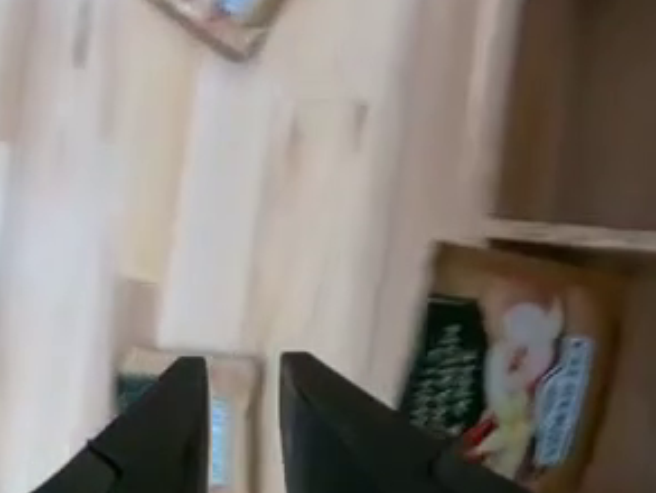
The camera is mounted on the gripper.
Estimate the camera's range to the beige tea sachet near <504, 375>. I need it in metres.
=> That's 0.171 metres.
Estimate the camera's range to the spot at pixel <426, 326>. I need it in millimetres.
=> Depth: 162 millimetres.
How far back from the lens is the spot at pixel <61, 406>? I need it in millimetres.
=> It's 333 millimetres away.
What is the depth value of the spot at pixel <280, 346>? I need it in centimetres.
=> Approximately 26.6 centimetres.
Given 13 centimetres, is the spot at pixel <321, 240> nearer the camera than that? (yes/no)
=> No.
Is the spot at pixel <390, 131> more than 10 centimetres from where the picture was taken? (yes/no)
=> Yes.
